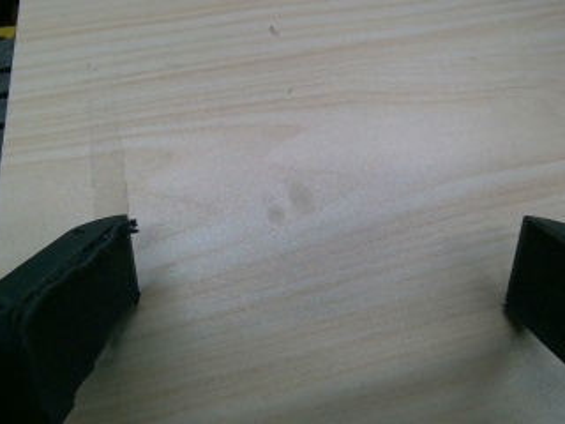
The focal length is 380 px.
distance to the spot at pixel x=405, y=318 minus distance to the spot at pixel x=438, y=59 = -39 millimeters
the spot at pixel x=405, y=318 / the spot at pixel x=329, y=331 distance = 19 millimeters
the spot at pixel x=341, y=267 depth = 101 millimeters
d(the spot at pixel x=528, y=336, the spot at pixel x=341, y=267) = 48 millimeters
